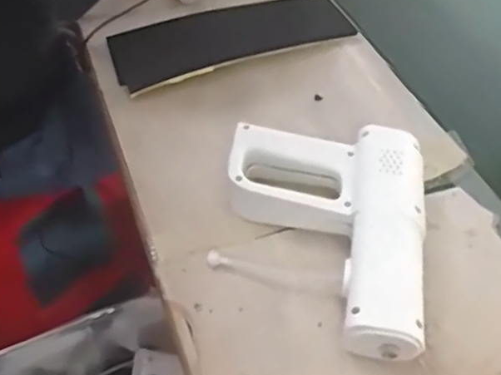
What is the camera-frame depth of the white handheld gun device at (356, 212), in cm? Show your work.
Edge pixels: (367, 125), (367, 358)
Actual span across the line of sight ≈ 20.9 cm
Span in pixels = 358 - 125 = 233 px
Focal length ≈ 610 px
Depth = focal length · actual span / span in pixels = 610 · 20.9 / 233 = 54.7 cm
